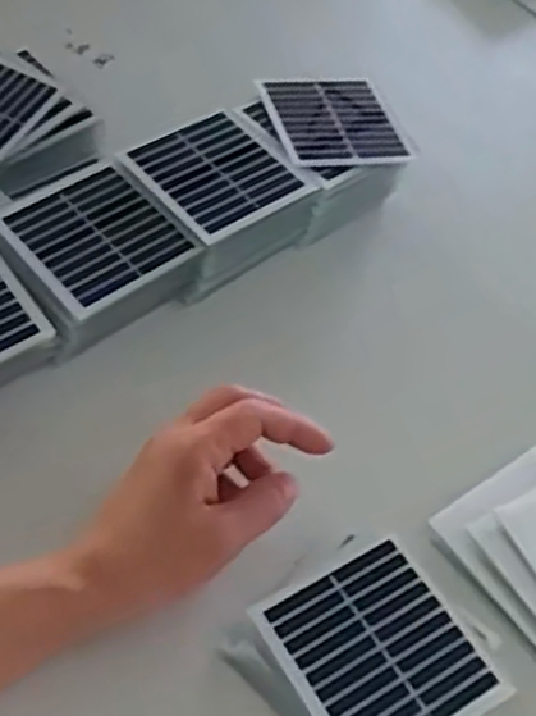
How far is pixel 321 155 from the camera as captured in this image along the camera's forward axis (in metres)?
0.59

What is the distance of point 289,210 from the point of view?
0.56 m

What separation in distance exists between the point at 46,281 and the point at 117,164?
9.7 centimetres

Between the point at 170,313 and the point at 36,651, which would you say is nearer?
the point at 36,651

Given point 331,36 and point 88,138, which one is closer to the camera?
point 88,138

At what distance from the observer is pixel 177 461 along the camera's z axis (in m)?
0.41

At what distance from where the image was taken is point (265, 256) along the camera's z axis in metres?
0.58

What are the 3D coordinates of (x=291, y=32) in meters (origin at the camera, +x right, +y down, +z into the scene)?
(0.020, -0.294, 0.829)

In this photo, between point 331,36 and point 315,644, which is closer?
point 315,644

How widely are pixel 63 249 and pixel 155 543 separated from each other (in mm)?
187

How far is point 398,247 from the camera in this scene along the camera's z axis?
25.53 inches

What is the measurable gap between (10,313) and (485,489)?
26.9 cm

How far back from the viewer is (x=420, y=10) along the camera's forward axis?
81.1cm

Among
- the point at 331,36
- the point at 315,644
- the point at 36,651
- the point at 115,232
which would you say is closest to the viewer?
the point at 36,651

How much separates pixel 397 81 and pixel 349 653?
1.772 ft

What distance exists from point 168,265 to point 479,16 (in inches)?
17.96

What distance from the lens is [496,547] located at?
19.06 inches

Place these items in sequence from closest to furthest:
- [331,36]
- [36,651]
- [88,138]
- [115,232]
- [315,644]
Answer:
[36,651] → [315,644] → [115,232] → [88,138] → [331,36]

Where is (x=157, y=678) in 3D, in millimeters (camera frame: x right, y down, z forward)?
(-55, 158, 456)

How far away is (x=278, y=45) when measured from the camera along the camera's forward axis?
0.84 m

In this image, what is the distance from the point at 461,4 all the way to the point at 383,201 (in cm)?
29.2

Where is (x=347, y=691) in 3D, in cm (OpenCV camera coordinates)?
(3.4, 14.8, 42.0)

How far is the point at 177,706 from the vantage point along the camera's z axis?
1.503ft
